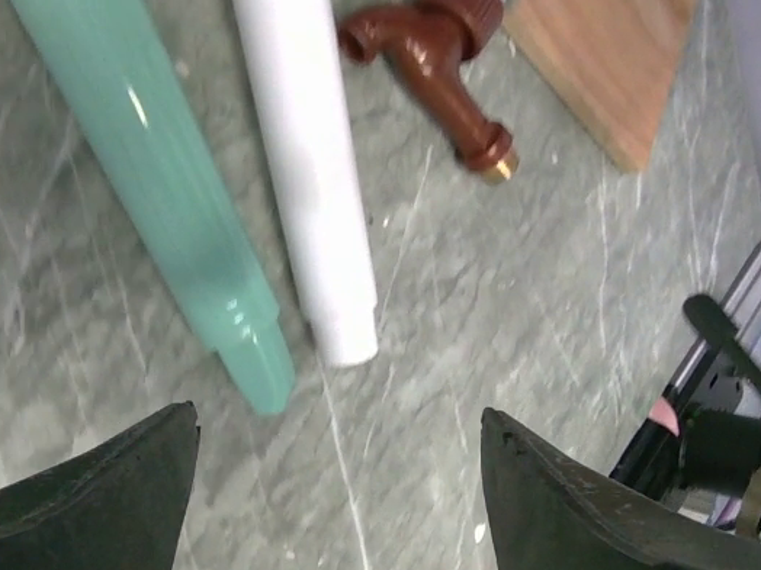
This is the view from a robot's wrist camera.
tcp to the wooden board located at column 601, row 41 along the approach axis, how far The forward offset of the wooden board located at column 601, row 41 from the gripper's fingertips along the gripper's pointing direction is 28.3 cm.
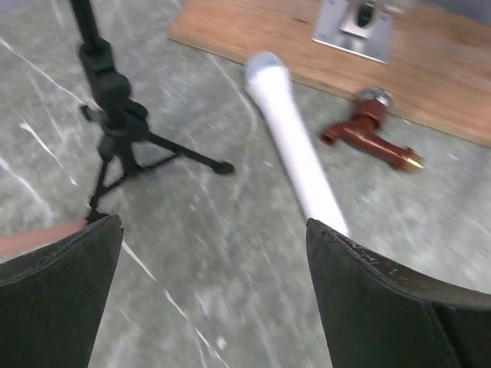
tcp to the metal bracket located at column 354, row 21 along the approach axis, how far The forward offset of the metal bracket located at column 354, row 21 from the gripper's fingertips along the gripper's pointing direction is 32.9 cm.
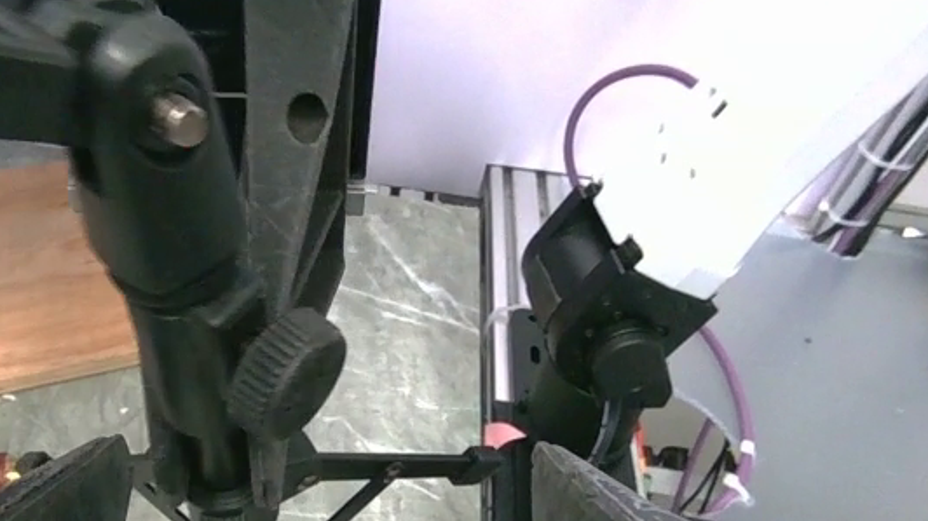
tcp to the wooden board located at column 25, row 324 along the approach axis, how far The forward offset of the wooden board located at column 25, row 324 from the gripper's fingertips along the gripper's pointing direction is 23.0 cm.
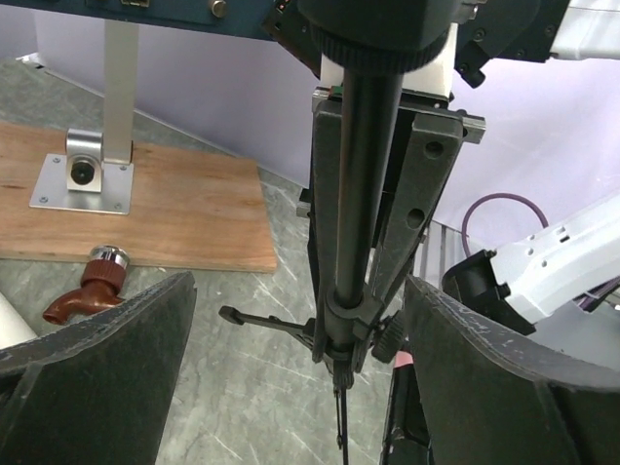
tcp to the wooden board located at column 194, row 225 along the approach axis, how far The forward offset of the wooden board located at column 194, row 225 from the gripper's fingertips along the gripper's pointing direction is 24.7 cm.
